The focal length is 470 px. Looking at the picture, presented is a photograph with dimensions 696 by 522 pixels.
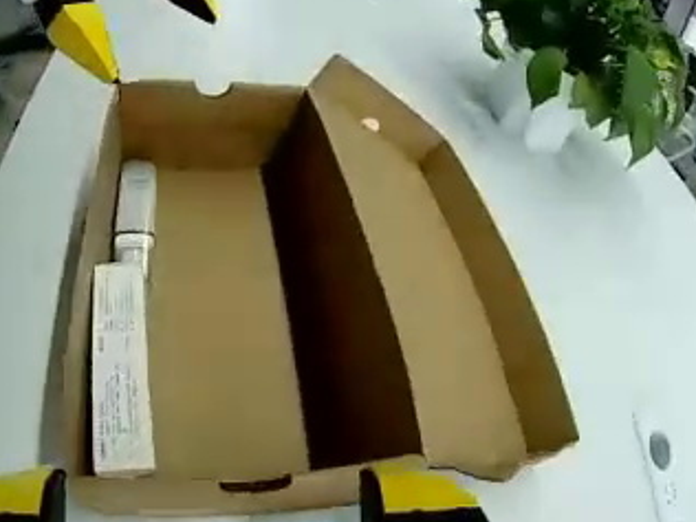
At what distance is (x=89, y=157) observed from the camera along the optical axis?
0.363 m

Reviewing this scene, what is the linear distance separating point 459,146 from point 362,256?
13.39 inches

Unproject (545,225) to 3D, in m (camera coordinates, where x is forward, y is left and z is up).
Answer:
(0.498, -0.229, 0.039)

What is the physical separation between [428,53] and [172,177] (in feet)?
1.811

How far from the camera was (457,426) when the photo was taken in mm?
226

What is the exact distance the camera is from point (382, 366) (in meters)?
0.233

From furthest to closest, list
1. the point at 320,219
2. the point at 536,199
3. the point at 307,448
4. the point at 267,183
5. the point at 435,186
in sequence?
the point at 536,199
the point at 435,186
the point at 267,183
the point at 320,219
the point at 307,448

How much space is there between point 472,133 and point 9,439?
0.589 m

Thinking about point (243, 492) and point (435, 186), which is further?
point (435, 186)

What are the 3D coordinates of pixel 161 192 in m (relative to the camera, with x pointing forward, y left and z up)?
(0.351, 0.149, 0.057)

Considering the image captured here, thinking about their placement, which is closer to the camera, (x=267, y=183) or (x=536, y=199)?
(x=267, y=183)

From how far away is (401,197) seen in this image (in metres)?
0.358

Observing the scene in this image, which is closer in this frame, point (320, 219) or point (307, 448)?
point (307, 448)

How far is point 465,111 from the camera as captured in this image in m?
0.623

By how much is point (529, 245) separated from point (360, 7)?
610 millimetres

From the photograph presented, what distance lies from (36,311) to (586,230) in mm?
581

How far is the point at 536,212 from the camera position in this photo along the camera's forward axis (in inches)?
20.03

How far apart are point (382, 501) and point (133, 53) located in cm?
58.8

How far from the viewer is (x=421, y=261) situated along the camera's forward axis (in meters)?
0.310

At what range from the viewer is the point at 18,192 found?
0.314 m

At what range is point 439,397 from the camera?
22.6 centimetres

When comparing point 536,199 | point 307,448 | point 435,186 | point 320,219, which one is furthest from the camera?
point 536,199

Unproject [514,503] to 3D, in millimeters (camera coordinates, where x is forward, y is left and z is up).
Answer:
(280, -128, -162)
